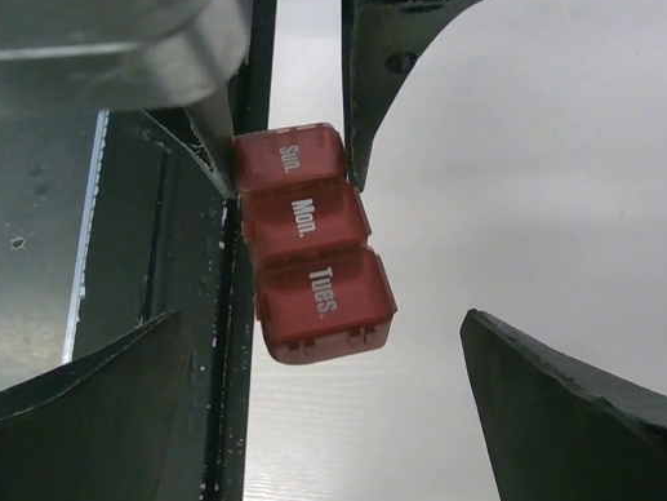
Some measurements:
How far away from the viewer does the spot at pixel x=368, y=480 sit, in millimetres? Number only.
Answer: 339
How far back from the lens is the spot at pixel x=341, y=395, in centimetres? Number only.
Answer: 36
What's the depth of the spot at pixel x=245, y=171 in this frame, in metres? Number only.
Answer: 0.18
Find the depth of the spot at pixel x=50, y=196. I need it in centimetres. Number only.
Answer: 44
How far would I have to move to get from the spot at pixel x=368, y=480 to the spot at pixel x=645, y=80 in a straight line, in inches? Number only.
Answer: 14
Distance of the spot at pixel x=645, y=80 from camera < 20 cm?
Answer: No.
